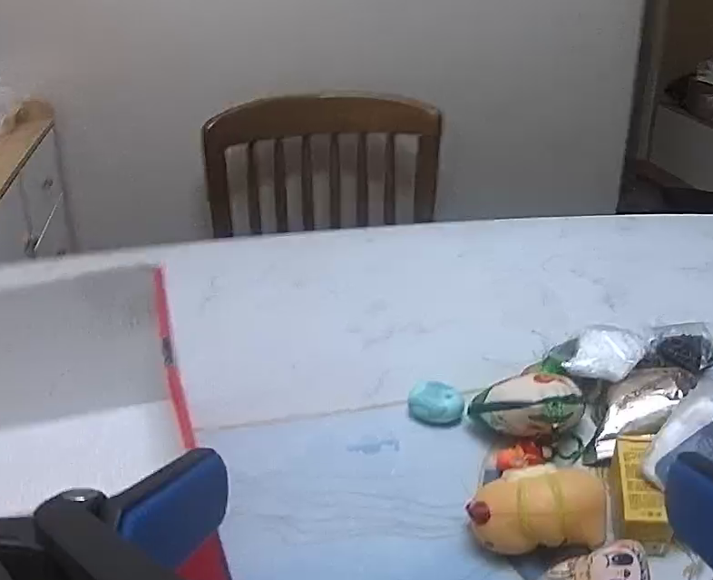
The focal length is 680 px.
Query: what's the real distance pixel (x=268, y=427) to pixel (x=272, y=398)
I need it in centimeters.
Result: 3.3 cm.
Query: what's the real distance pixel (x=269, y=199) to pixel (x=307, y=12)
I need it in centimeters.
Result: 37.1 cm.
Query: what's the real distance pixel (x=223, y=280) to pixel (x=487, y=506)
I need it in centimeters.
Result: 38.4 cm.
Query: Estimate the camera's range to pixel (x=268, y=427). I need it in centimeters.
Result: 46.0 cm.
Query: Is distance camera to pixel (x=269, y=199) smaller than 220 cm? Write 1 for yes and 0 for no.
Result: 1
